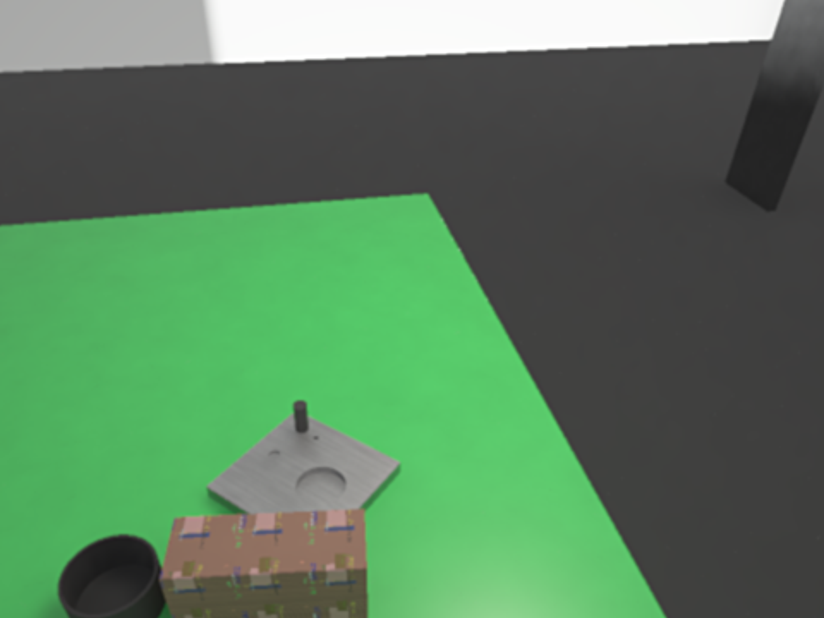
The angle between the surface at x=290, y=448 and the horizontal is 0°.
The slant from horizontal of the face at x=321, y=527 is 0°.
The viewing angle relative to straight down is 56°.
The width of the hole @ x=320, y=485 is 5 centimetres.
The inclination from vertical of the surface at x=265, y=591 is 0°.
